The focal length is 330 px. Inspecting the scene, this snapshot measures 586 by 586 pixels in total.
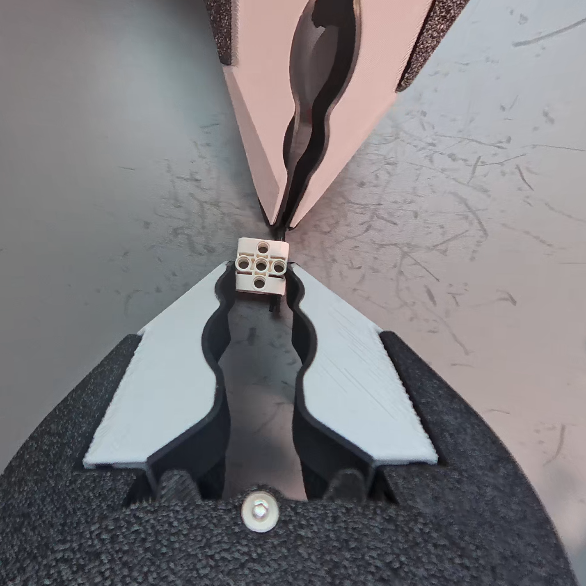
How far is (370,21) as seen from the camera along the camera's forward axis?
0.105 m

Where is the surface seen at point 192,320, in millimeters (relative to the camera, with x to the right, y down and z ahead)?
(-31, 9, 96)

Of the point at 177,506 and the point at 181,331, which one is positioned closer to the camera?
the point at 177,506

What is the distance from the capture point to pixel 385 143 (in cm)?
17.1

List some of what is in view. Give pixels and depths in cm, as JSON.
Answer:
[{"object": "pin", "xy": [280, 234], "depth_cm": 15.7}]

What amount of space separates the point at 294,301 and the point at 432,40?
0.318 ft

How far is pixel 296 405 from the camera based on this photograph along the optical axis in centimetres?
7.5

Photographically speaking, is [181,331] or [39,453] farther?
[181,331]

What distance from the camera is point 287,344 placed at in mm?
152

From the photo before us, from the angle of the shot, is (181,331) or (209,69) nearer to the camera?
(181,331)

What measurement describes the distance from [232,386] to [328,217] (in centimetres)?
9.2

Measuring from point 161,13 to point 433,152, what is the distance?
0.512ft

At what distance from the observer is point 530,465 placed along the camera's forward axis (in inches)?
6.14

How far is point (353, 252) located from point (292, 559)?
0.431 ft

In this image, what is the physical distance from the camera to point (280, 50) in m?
0.105

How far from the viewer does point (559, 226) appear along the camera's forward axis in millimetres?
174

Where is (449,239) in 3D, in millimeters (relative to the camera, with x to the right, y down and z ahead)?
(74, -25, 168)

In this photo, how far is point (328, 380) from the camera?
0.264 ft
